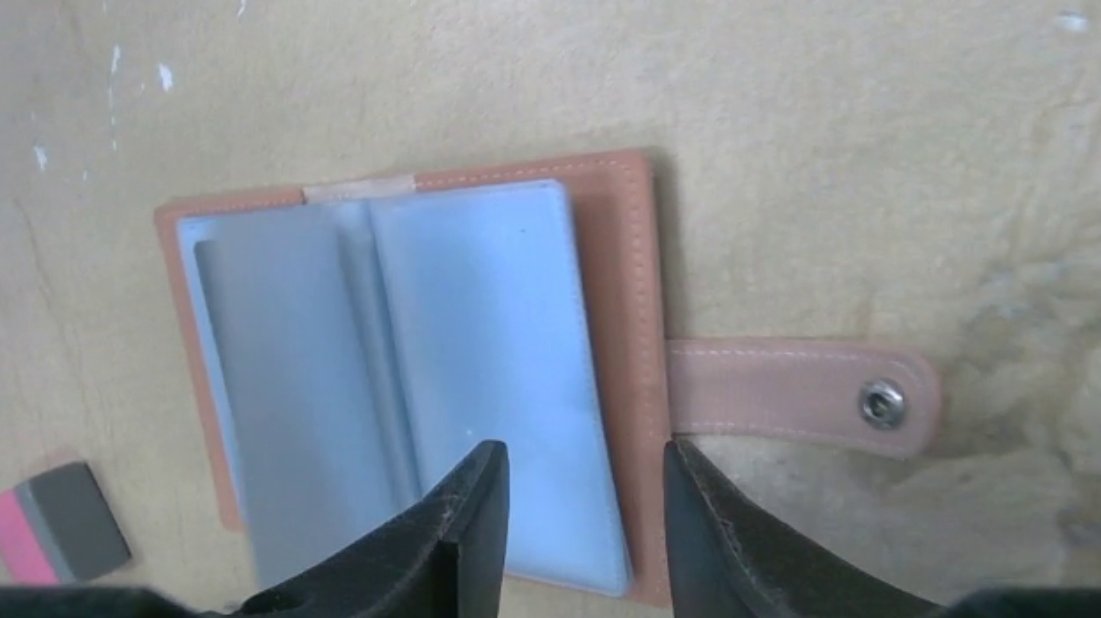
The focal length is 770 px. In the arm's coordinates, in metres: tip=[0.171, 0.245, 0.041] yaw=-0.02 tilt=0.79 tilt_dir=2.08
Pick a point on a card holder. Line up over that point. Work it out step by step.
Card holder: pixel (393, 332)
Spot straight below the gripper: (642, 421)
Offset right in the image ≈ -0.067 m
Offset up in the image ≈ 0.016 m
Image right, in the arm's axes = (cos(yaw), sin(yaw)) = (cos(-0.02), sin(-0.02)) = (1.000, -0.020)
Image up, in the arm's axes = (-sin(yaw), cos(yaw)) = (0.020, 1.000)
Move = offset right × image right + offset up × image up = -0.067 × (1.000, -0.020) + 0.016 × (0.020, 1.000) = (-0.067, 0.017) m
Goal = tip + move = (0.171, 0.245) + (-0.067, 0.017) = (0.104, 0.262) m
Distance to move = √((-0.067)² + 0.017²) = 0.069 m
Lined up before moving (within 0.02 m)? 0.069 ≥ 0.02, so no
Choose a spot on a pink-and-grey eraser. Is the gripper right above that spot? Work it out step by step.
Pink-and-grey eraser: pixel (55, 533)
Spot straight below the gripper: (642, 421)
Offset right in the image ≈ -0.222 m
Offset up in the image ≈ -0.067 m
Image right, in the arm's axes = (cos(yaw), sin(yaw)) = (cos(-0.02), sin(-0.02)) = (1.000, -0.020)
Image up, in the arm's axes = (-sin(yaw), cos(yaw)) = (0.020, 1.000)
Move = offset right × image right + offset up × image up = -0.222 × (1.000, -0.020) + (-0.067) × (0.020, 1.000) = (-0.223, -0.063) m
Goal = tip + move = (0.171, 0.245) + (-0.223, -0.063) = (-0.052, 0.182) m
Distance to move = √((-0.223)² + (-0.063)²) = 0.232 m
Lined up (within 0.02 m)? 0.232 ≥ 0.02, so no
